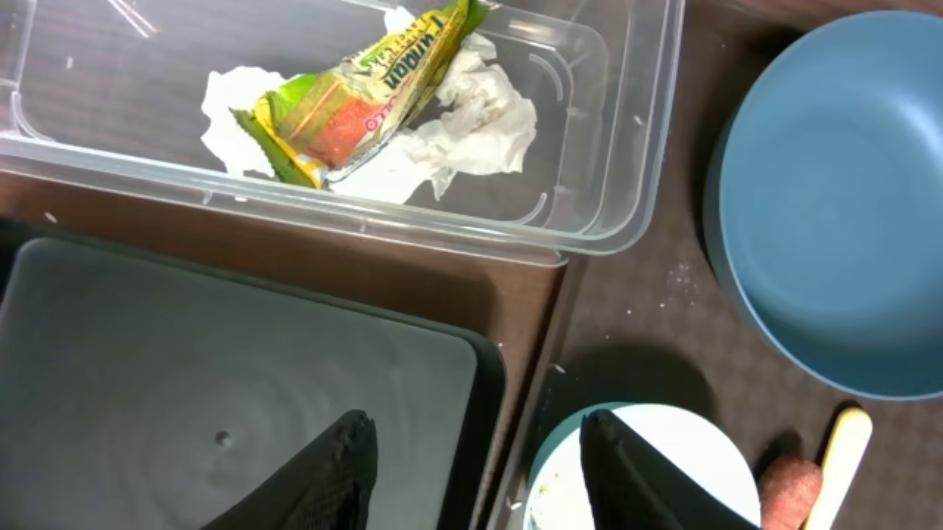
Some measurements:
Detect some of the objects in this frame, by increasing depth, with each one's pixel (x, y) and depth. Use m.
- yellow snack wrapper: [318, 124], 0.217 m
- crumpled white tissue: [489, 128], 0.238 m
- clear plastic bin: [106, 94], 0.254 m
- red potato: [789, 489], 0.265 m
- yellow plastic handle: [847, 442], 0.286 m
- blue bowl: [824, 198], 0.294 m

